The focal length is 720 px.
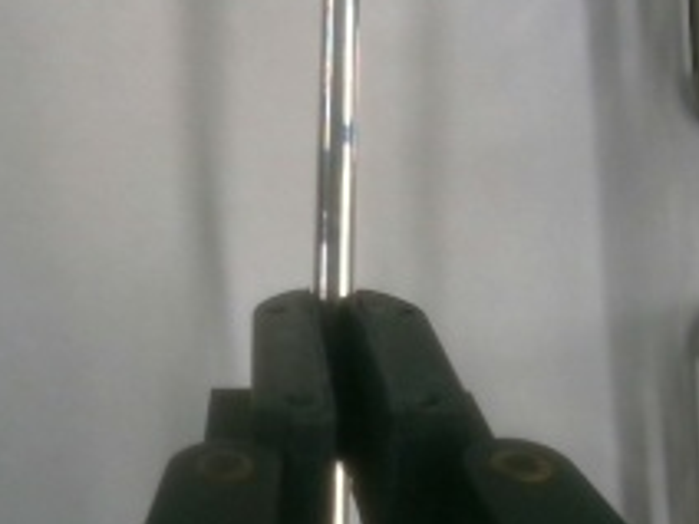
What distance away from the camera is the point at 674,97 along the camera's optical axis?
18.0 cm

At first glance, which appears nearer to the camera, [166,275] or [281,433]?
[281,433]

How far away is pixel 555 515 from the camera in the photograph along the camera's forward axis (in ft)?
0.20

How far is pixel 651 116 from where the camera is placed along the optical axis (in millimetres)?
179

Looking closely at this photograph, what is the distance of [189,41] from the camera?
0.501 feet

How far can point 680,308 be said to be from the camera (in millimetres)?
183

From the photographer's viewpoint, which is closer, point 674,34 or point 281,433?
point 281,433

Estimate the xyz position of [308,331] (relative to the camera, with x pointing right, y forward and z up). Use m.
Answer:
(-0.005, 0.089, -0.009)

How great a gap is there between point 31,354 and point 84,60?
2.50 inches

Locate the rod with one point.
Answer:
(334, 103)

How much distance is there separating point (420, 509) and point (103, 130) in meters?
0.11

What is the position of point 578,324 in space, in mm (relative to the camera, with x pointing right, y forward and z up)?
(54, 177, -15)

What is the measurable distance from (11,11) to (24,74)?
0.01 m

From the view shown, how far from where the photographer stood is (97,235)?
0.15m

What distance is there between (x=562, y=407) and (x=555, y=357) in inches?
0.48

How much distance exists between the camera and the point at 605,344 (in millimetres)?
179

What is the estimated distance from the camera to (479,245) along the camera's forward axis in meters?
0.17
